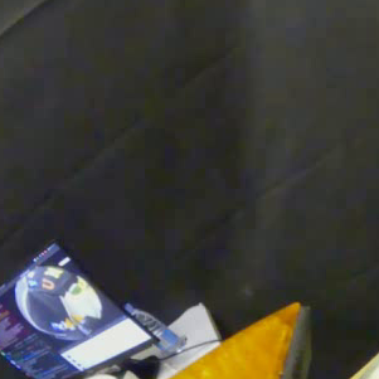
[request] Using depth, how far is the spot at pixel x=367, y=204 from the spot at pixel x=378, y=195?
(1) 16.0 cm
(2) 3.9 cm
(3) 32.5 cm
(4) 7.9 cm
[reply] 2
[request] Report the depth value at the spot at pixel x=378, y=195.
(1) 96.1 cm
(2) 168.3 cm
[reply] 1
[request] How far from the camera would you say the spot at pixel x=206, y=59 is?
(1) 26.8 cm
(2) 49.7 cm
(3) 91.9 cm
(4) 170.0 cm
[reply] 3
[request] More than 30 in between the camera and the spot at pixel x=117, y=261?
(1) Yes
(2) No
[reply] 1
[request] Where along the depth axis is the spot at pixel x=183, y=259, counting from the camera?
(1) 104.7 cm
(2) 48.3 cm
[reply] 1
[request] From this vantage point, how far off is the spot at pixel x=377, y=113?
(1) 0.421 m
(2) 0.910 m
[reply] 2
